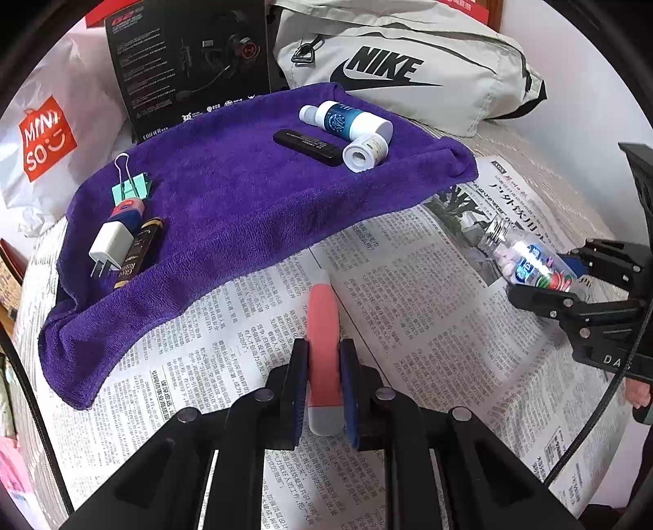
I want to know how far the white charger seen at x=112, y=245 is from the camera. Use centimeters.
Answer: 13.4 centimeters
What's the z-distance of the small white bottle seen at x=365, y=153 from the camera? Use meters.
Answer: 0.178 meters
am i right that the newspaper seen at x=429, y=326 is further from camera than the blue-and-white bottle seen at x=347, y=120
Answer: no
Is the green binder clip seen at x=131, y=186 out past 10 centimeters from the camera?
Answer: yes
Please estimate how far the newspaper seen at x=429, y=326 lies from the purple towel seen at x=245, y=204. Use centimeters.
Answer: 15.3 centimeters
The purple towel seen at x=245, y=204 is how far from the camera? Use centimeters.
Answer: 17.7 centimeters
